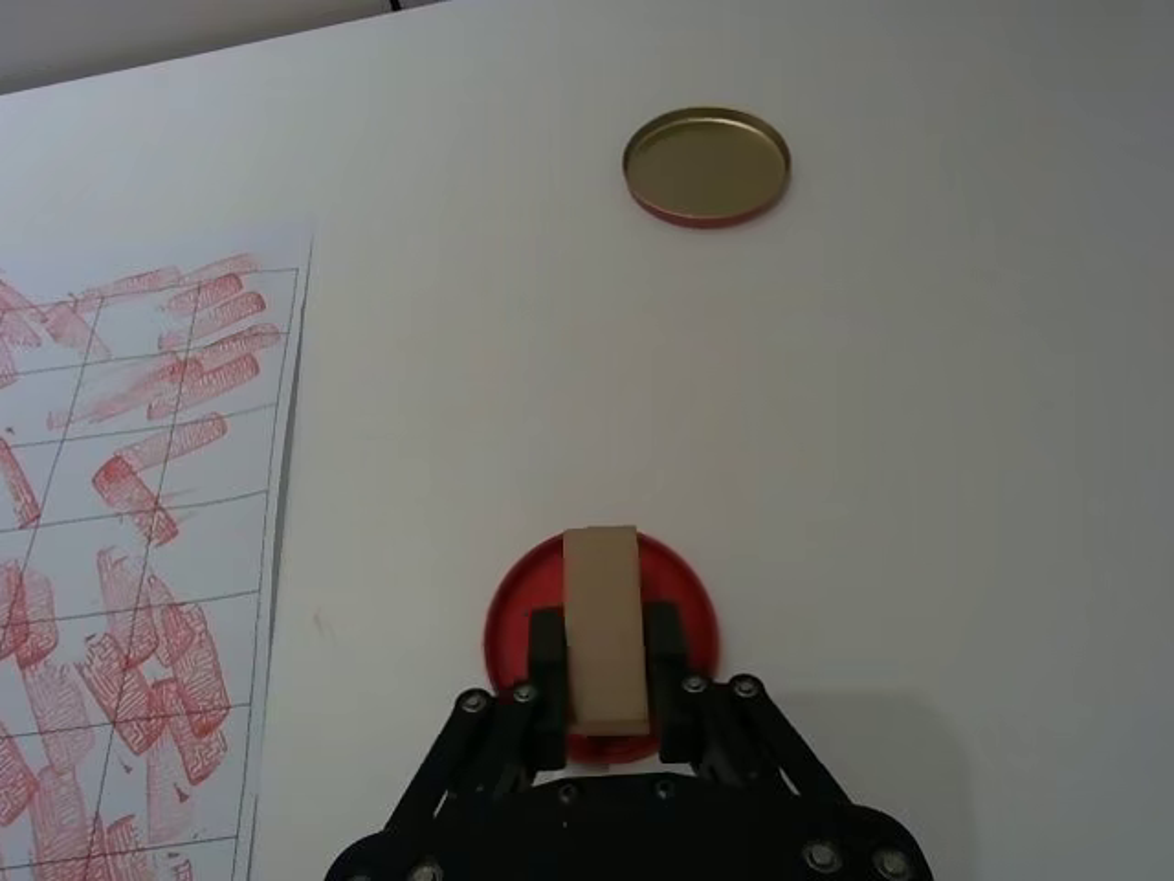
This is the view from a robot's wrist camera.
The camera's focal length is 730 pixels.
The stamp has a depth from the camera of 16 centimeters.
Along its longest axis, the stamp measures 5 centimeters.
